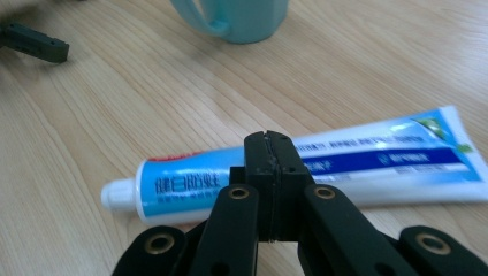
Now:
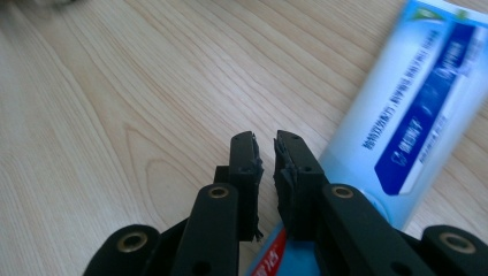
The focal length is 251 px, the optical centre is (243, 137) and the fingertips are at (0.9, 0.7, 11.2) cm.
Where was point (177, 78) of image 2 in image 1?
[156, 138]
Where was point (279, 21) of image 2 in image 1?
[244, 88]
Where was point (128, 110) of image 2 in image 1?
[110, 169]
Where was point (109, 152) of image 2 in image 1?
[92, 208]
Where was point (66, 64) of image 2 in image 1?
[52, 124]
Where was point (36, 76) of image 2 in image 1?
[21, 134]
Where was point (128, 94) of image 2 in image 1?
[110, 153]
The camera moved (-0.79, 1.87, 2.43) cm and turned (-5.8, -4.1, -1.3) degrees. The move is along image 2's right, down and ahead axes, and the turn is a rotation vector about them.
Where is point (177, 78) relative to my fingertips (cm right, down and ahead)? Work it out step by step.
Match in image 1: (156, 138)
Lens distortion: small
Without the rotation = (156, 138) rotated by (5.8, 4.1, 1.3) degrees = (176, 111)
Disparity in y = 111 - 78 = 33 px
Pixels from centre = 111 - 137 = -26 px
Depth = (focal length * move down - pixels from centre * move ahead) / disparity = (251 * 1.87 - (-26) * 2.43) / 33 = (469.37 - (-63.18)) / 33 = 532.55 / 33 = 16.1 cm
Right of the camera = (x - centre x) * depth / focal length = (177 - 243) * 16.1 / 251 = -4.2 cm
Down from the camera = (y - centre y) * depth / focal length = (78 - 137) * 16.1 / 251 = -3.8 cm
Offset = (right, down, depth) - fingertips = (-4.2, -3.8, 16.1) - (0.9, 0.7, 11.2) = (-5.1, -4.5, 4.9) cm
Would closing now pinch that exact spot? no
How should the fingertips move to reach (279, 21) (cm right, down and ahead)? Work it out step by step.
Match in image 1: (244, 88)
Lens distortion: small
Without the rotation = (244, 88) rotated by (5.8, 4.1, 1.3) degrees = (264, 61)
Disparity in y = 61 - 21 = 40 px
Pixels from centre = 61 - 137 = -76 px
Depth = (focal length * move down - pixels from centre * move ahead) / disparity = (251 * 1.87 - (-76) * 2.43) / 40 = (469.37 - (-184.68)) / 40 = 654.05 / 40 = 16.4 cm
Right of the camera = (x - centre x) * depth / focal length = (279 - 243) * 16.4 / 251 = 2.4 cm
Down from the camera = (y - centre y) * depth / focal length = (21 - 137) * 16.4 / 251 = -7.6 cm
Offset = (right, down, depth) - fingertips = (2.4, -7.6, 16.4) - (0.9, 0.7, 11.2) = (1.5, -8.3, 5.2) cm
Would closing now pinch that exact spot? no
